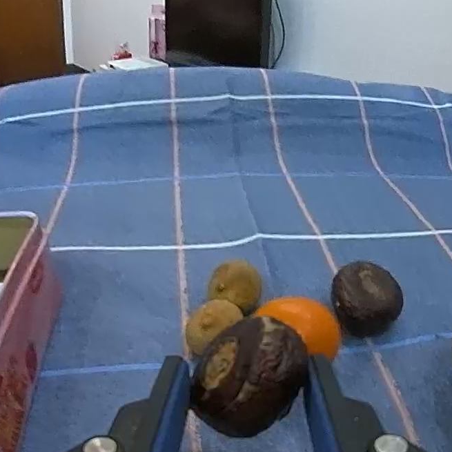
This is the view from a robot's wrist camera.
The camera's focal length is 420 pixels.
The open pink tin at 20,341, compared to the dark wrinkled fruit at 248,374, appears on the left side in the image.
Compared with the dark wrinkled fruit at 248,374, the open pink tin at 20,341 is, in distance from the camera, farther.
